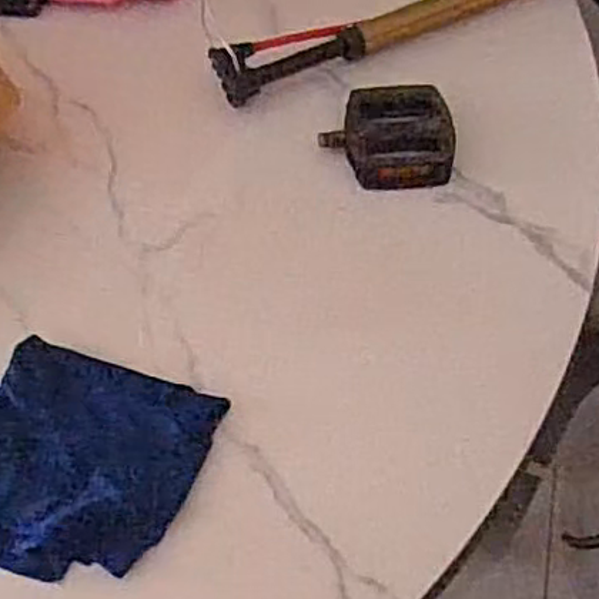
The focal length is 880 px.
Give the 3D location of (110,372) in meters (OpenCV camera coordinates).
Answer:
(-0.136, 0.053, 0.644)

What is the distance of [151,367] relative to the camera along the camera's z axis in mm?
666

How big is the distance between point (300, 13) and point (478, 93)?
11.34 inches

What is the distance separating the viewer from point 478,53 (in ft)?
2.68

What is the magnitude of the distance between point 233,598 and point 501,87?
50.2 cm

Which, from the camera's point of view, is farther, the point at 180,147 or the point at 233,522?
the point at 180,147

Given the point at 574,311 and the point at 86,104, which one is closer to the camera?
the point at 574,311

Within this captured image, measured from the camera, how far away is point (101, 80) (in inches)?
32.22

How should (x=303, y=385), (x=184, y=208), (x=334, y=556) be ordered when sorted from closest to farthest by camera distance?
(x=334, y=556), (x=303, y=385), (x=184, y=208)

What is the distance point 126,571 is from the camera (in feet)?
1.96

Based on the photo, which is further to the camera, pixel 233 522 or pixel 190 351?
pixel 190 351

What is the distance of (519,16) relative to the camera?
0.83 metres

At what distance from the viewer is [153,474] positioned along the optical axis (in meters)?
0.61

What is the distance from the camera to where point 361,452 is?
64.1 centimetres

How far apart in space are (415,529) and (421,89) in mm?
388

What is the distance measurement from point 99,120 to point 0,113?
0.275ft

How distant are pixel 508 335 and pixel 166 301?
0.27 m

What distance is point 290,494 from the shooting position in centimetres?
62.0

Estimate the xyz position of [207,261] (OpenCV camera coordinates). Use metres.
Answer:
(-0.074, -0.030, 0.717)

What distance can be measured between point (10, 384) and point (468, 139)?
431mm

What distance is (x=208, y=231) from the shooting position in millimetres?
729

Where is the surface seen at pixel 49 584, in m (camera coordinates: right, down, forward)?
(-0.165, 0.188, 0.588)

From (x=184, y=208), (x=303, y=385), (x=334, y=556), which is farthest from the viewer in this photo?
(x=184, y=208)
